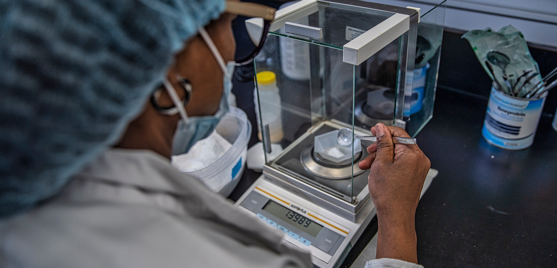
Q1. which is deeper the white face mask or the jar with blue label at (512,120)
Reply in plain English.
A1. The more distant is the jar with blue label.

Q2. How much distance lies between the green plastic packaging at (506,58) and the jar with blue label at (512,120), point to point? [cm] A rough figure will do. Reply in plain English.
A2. That's roughly 11 cm.

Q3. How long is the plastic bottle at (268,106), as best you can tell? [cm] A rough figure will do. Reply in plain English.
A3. It's about 13 cm long.

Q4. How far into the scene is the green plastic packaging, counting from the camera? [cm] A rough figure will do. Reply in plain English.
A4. Roughly 83 cm.

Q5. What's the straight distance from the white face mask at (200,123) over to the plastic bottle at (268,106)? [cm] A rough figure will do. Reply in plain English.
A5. About 31 cm.

